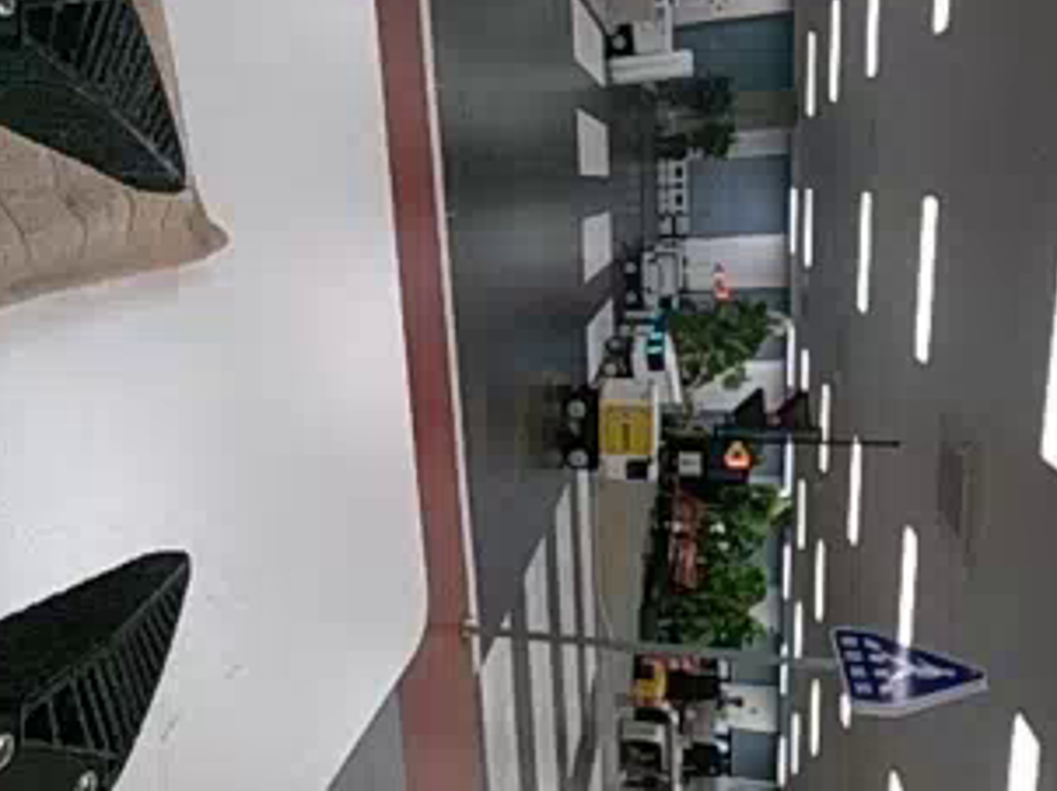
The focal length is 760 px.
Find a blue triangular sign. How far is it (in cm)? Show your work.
Position in the image: (901, 680)
Endpoints: (841, 672), (985, 672)
Size in pixels = 985 - 841 = 144 px
Actual size ~ 52.5 cm
Depth = focal length * actual size / size in pixels = 760 * 52.5 / 144 = 277.1 cm
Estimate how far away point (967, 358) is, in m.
4.970
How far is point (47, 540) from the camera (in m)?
0.293
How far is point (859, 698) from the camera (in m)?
2.703
